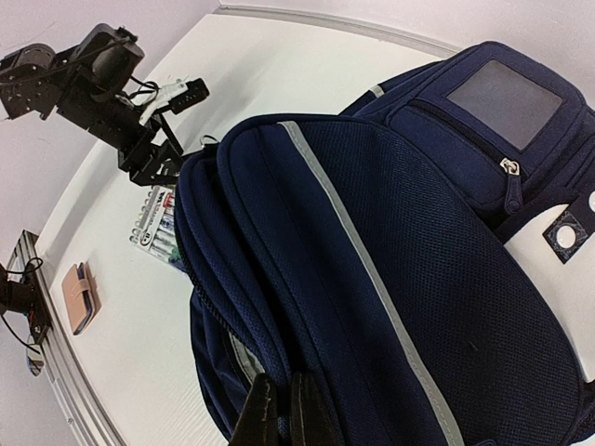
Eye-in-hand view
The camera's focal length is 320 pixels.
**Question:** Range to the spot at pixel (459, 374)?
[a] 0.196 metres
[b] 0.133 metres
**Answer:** [a] 0.196 metres

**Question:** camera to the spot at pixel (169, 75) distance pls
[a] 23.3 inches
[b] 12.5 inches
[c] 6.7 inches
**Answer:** [a] 23.3 inches

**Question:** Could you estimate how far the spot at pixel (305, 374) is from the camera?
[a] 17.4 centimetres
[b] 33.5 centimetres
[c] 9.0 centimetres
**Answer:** [c] 9.0 centimetres

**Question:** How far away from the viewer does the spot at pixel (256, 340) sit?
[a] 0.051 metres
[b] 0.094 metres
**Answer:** [b] 0.094 metres

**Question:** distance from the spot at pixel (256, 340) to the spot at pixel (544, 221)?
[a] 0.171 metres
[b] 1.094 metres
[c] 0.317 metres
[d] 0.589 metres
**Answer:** [c] 0.317 metres

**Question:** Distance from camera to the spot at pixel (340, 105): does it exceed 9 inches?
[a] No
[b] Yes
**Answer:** [b] Yes

